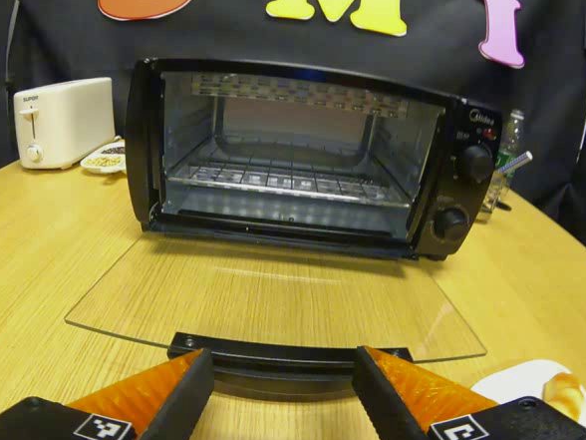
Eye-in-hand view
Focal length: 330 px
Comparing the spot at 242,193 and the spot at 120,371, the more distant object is the spot at 242,193.
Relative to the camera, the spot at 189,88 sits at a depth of 27.5 centimetres.
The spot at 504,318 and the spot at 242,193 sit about 29.7 centimetres from each other.
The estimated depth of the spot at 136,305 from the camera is 21.3 centimetres.
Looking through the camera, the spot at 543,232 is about 43.9 centimetres away.
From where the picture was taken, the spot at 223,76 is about 22.6 centimetres away.
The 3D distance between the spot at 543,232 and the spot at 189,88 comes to 59.8 centimetres.
